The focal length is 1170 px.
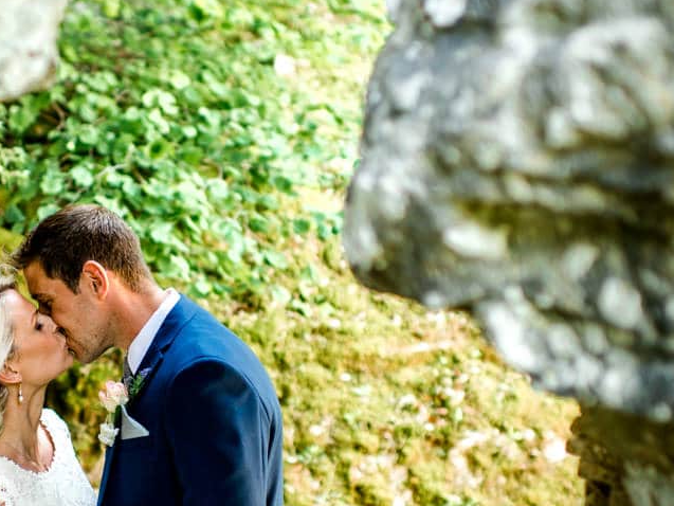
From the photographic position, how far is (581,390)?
83.8 inches

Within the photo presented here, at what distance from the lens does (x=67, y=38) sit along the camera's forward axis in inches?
257

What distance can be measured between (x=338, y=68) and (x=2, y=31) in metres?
6.02

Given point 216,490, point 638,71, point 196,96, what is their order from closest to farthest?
1. point 638,71
2. point 216,490
3. point 196,96

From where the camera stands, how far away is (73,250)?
13.0ft

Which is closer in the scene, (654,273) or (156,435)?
(654,273)

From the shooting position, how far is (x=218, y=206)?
22.3 ft

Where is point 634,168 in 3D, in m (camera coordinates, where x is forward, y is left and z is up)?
(1.98, -0.47, 0.13)

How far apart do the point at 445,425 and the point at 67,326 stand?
11.7 ft

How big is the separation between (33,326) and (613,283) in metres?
2.53

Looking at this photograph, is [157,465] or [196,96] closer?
[157,465]

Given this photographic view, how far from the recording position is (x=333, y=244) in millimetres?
7391

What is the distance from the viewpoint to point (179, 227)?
6.37 metres

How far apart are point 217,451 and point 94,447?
3069 mm

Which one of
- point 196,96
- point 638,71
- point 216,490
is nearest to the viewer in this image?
point 638,71

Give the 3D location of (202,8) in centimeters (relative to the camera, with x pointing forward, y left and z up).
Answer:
(657, 75, 136)

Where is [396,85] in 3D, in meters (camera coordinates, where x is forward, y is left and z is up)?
(2.22, -0.10, 0.31)

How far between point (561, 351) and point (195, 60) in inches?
192

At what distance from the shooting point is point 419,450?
7.06 metres

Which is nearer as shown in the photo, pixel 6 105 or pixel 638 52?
pixel 638 52

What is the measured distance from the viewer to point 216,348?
3.70 m

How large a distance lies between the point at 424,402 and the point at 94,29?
9.65 feet

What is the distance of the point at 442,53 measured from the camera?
2.17m
